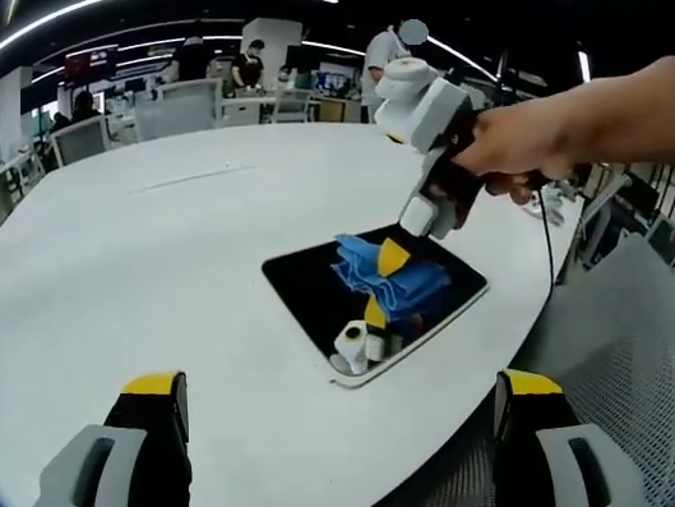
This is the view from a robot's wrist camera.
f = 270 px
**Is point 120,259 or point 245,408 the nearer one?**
Going with point 245,408.

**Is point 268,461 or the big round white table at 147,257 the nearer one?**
Going with point 268,461.

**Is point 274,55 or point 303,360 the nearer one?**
Going with point 303,360.

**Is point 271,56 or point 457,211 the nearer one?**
Going with point 457,211.

